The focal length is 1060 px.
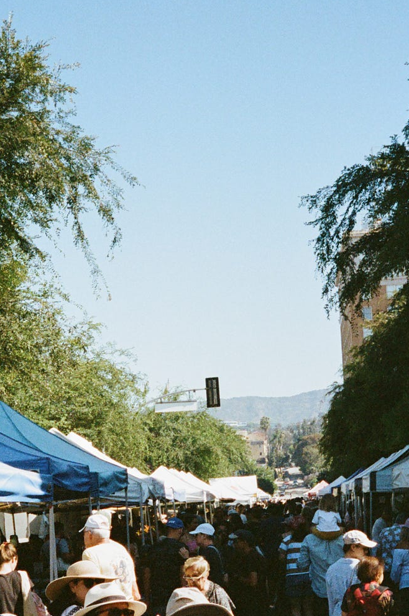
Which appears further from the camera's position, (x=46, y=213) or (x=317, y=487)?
(x=317, y=487)

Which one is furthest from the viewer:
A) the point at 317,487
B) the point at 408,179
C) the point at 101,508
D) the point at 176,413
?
the point at 176,413

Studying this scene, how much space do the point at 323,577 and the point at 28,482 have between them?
237 inches

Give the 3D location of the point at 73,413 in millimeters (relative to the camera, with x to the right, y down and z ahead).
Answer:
(-4877, 3913, 38958)

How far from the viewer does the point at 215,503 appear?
2330 inches

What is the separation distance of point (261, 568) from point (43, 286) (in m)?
10.4

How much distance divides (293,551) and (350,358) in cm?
4295

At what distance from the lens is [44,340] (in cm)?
2103

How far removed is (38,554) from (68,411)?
56.6 ft

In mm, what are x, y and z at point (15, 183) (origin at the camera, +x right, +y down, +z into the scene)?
(-3350, -2200, 18859)

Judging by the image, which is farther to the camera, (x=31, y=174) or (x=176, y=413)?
(x=176, y=413)

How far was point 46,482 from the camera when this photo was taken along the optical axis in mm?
10744

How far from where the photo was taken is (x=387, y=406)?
39300 millimetres

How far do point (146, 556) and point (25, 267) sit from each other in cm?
640

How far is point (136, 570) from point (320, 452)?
4453 centimetres

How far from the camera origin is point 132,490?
740 inches

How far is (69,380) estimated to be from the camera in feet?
97.0

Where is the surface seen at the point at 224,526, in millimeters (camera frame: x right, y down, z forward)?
(508, 5507, 26340)

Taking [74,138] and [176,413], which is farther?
[176,413]

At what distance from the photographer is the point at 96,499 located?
15.1 m

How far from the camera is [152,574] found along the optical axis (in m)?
13.0

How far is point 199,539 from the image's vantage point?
12.9 meters

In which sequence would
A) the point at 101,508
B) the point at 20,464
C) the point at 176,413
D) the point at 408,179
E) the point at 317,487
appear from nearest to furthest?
the point at 20,464, the point at 408,179, the point at 101,508, the point at 317,487, the point at 176,413
